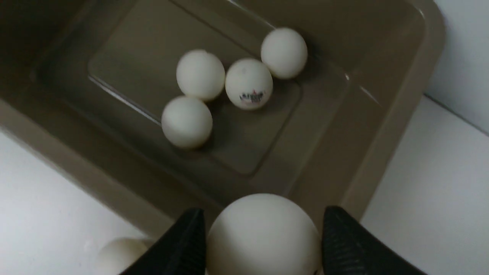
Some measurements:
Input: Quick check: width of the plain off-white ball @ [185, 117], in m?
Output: 0.038
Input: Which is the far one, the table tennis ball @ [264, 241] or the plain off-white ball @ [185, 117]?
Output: plain off-white ball
